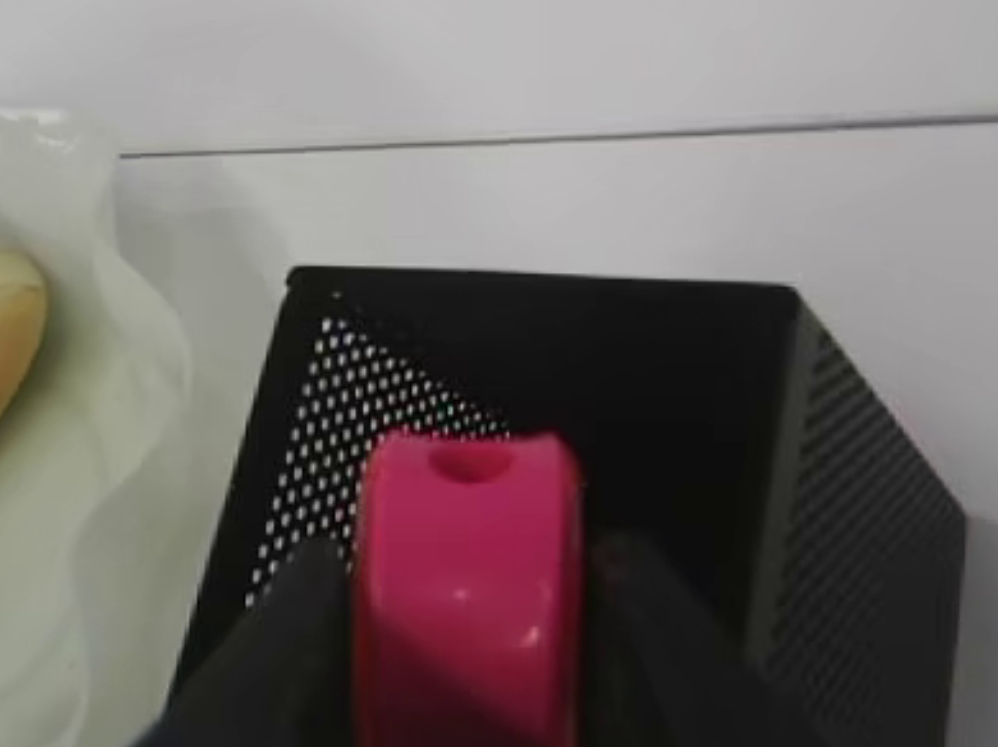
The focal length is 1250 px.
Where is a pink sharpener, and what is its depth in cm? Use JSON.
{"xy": [472, 525], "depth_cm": 10.7}
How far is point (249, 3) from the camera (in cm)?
36.7
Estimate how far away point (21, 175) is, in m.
0.32
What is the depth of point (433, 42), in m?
0.33
